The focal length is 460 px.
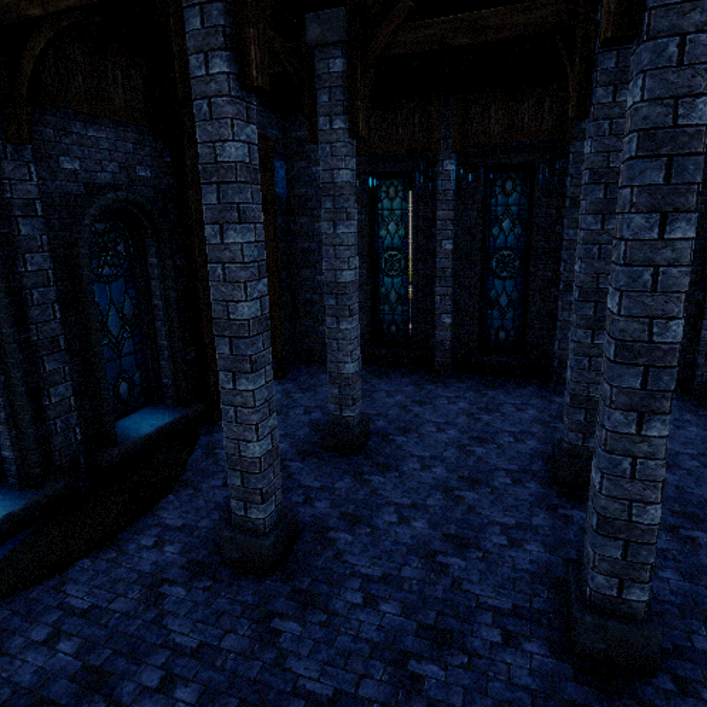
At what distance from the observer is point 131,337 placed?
340 inches

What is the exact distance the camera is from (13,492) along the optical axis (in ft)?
21.2

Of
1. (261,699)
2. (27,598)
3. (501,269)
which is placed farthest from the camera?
(501,269)

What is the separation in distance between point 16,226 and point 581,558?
8.51m

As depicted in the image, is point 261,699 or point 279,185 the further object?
point 279,185

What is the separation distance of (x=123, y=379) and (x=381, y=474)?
16.6 feet

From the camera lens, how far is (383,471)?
7.93m

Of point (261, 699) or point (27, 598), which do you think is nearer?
point (261, 699)

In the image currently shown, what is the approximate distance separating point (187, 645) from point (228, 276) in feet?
12.5

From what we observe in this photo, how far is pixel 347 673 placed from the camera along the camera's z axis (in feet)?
14.9

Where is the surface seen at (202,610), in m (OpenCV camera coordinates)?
(-1.67, 2.83, 5.29)

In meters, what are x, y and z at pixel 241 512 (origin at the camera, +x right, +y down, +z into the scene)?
(-1.36, 1.91, 5.69)

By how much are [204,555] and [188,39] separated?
19.6 ft

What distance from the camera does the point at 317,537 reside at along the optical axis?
6.40 m

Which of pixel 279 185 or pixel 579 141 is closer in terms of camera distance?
pixel 579 141

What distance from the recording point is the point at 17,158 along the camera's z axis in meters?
5.96

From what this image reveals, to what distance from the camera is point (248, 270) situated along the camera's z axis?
483 centimetres

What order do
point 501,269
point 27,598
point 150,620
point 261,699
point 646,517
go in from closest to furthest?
point 646,517 < point 261,699 < point 150,620 < point 27,598 < point 501,269

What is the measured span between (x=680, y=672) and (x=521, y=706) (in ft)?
5.26

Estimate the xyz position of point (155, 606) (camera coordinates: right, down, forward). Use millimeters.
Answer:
(-2225, 2828, 5372)

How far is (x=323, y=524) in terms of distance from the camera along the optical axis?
6.65 metres

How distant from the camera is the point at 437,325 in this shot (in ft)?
40.0

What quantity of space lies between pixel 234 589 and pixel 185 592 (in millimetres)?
560
